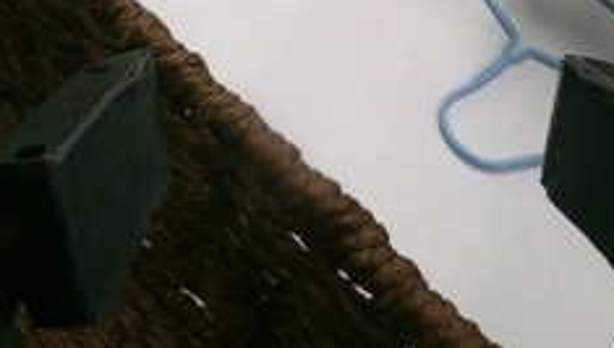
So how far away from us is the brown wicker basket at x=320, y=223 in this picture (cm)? 10.7 centimeters
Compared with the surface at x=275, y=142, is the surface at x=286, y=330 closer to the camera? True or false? false
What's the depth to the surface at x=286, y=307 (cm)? 14.3 centimeters
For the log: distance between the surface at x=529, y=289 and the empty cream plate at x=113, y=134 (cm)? no empty cream plate in this image
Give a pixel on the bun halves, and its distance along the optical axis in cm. not in the image
